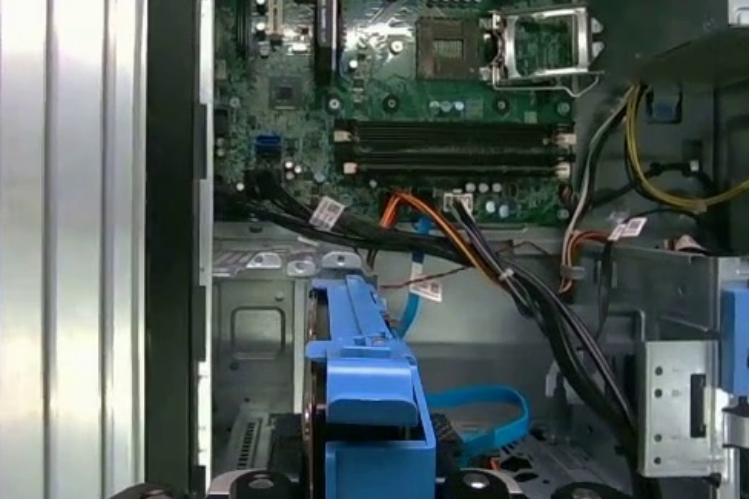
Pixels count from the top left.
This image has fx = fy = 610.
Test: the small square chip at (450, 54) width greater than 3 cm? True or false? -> true
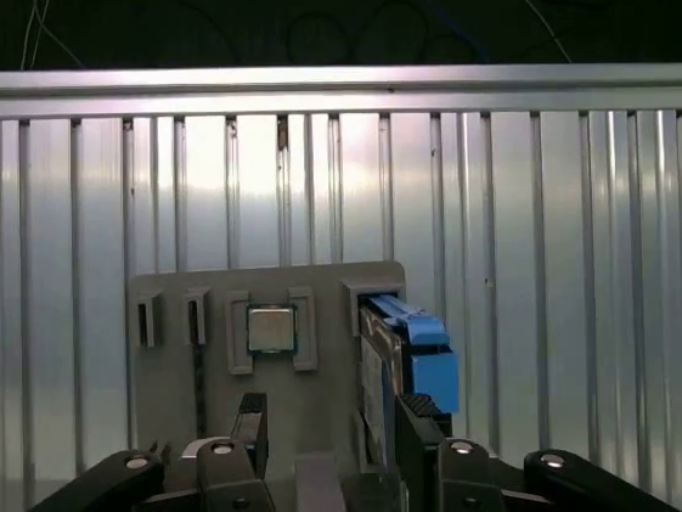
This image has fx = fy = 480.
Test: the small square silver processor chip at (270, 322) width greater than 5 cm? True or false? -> false
